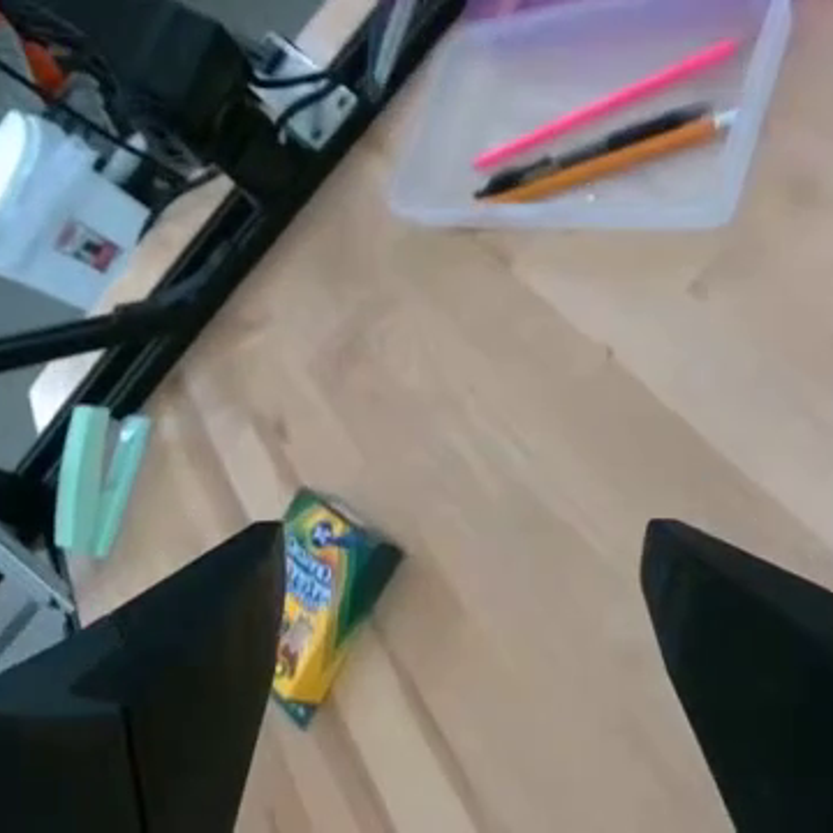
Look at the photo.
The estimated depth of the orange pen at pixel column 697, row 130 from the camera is 0.384 metres.
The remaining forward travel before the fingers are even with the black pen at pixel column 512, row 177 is 0.377 metres.
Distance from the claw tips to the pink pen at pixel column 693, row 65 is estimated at 0.388 metres.
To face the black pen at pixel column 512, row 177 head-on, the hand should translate 0.063 metres to the right and 0.035 metres up.
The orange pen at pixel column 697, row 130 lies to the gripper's right.
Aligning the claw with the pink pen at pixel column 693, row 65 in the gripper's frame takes 0.152 metres to the right and 0.094 metres up.
